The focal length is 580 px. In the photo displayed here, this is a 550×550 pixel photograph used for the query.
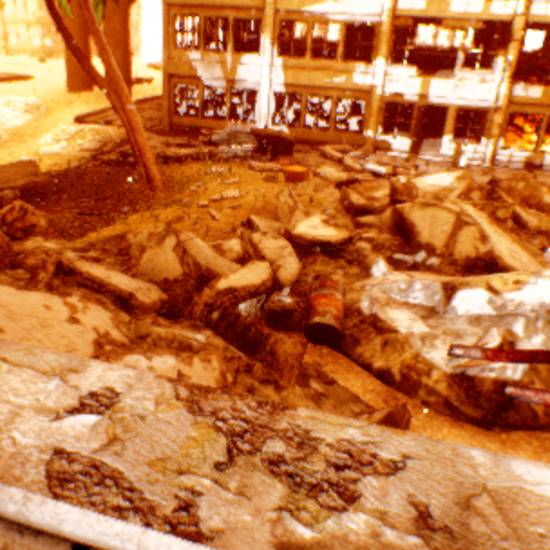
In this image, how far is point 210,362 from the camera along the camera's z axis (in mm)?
7003

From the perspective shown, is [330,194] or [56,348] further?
[330,194]

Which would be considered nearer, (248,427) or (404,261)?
(248,427)

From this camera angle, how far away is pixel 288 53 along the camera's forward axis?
121 feet

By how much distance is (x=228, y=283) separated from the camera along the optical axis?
803 centimetres

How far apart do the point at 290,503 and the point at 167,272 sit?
308 inches

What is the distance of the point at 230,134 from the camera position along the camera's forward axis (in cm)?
2197

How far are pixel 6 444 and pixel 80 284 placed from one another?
644 centimetres

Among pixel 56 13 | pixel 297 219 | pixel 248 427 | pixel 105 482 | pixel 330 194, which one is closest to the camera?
pixel 105 482

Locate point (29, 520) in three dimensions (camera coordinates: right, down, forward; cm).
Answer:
(-44, 44, 102)

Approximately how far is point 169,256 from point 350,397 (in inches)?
132

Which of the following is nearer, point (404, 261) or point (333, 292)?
point (333, 292)

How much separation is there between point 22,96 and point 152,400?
39.8 meters

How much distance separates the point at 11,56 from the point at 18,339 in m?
65.7

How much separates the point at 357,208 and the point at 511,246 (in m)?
3.33

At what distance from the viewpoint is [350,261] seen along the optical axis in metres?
10.8

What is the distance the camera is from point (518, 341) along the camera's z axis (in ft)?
27.6

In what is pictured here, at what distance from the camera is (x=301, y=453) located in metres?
1.17

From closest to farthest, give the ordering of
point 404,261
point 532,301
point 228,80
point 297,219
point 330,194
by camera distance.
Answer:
point 532,301, point 404,261, point 297,219, point 330,194, point 228,80

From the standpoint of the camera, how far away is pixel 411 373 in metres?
8.01

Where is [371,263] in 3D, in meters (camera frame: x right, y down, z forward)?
(1.67, -0.20, 10.23)

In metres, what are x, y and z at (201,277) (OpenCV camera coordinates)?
(-1.16, 0.05, 8.95)

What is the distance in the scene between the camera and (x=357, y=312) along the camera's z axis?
357 inches
